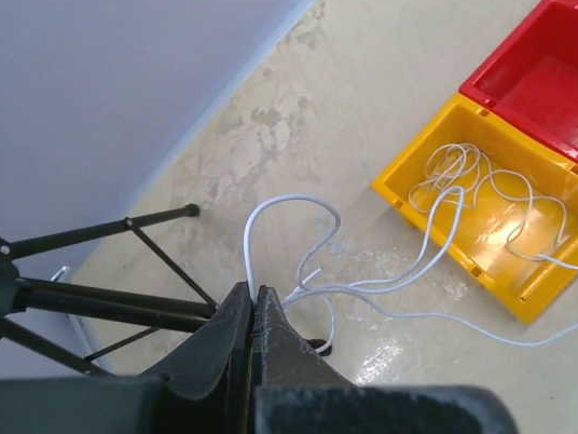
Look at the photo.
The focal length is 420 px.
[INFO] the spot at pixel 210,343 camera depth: 3.5 inches
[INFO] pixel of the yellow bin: 499,218
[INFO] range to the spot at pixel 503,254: 16.3 inches
